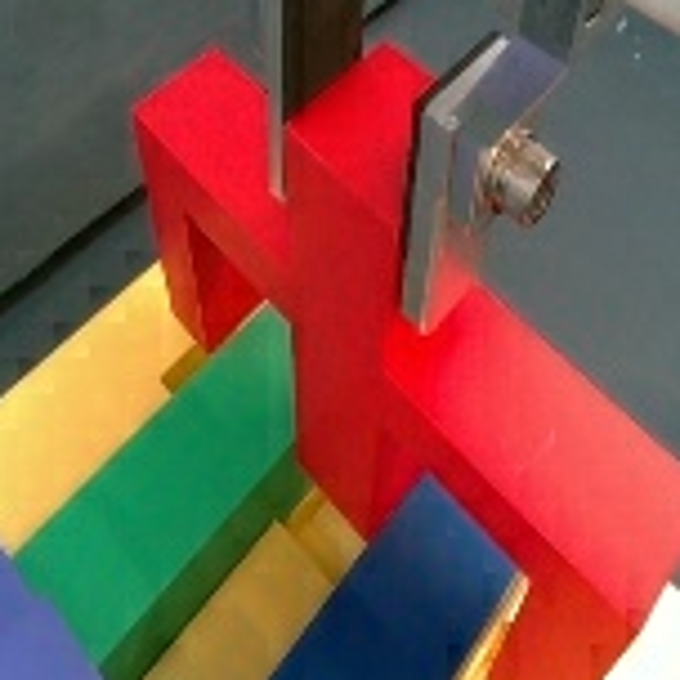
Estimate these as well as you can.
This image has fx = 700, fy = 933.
* **camera-to-spot at pixel (355, 355) distance:** 16 cm
* **the spot at pixel (628, 583) distance from viewpoint:** 13 cm
* **the spot at pixel (158, 650) range from camera:** 21 cm
* **nearer item, the spot at pixel (212, 38) vs the spot at pixel (342, 498):** the spot at pixel (342, 498)
